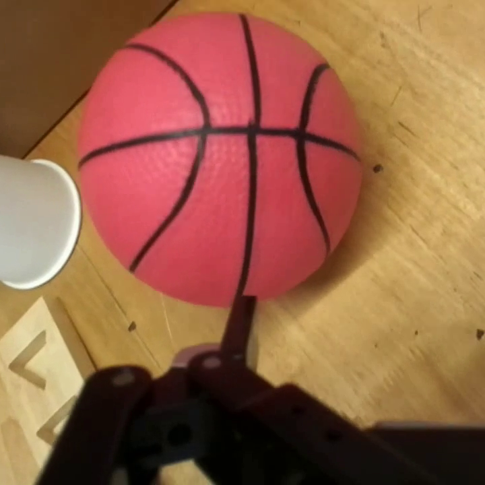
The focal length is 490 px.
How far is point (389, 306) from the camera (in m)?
0.238
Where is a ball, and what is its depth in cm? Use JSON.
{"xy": [219, 179], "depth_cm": 17.0}
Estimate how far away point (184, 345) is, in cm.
28.0
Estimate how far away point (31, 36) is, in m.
0.278
